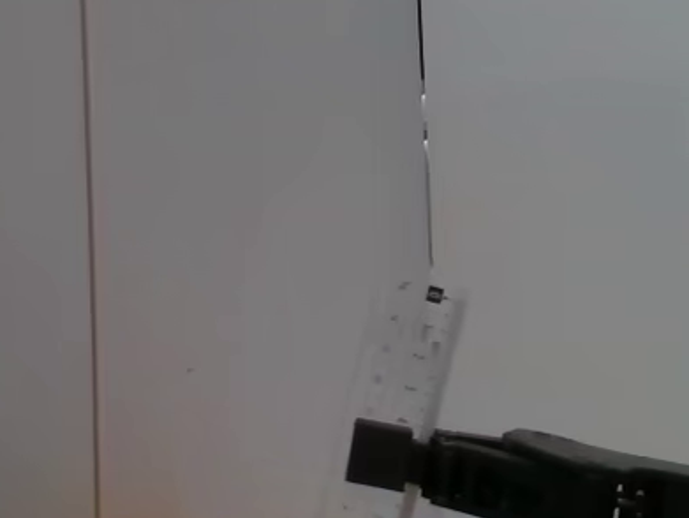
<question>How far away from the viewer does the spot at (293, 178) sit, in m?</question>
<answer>0.712 m.</answer>
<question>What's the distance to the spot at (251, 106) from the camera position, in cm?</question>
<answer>67.1 cm.</answer>
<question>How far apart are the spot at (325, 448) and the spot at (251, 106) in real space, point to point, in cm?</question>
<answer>23.7 cm.</answer>
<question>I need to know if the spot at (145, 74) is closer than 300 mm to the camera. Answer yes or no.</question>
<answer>No.</answer>
